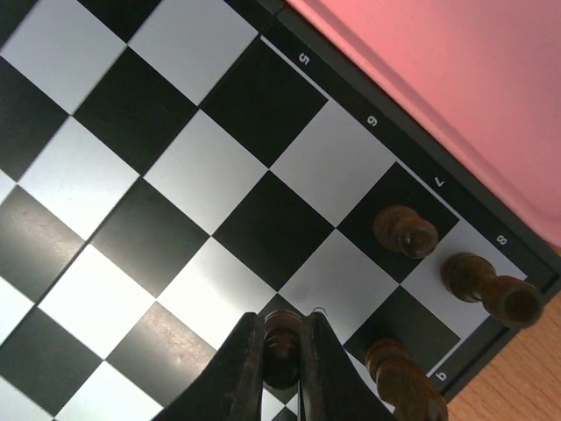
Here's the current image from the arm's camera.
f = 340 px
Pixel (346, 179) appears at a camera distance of 12.1 centimeters.
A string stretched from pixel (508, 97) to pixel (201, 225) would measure 12.6 centimeters.
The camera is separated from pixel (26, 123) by 12.0 centimeters.
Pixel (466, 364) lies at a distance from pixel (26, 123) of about 18.2 centimeters.
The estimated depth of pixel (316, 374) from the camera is 6.1 centimeters.
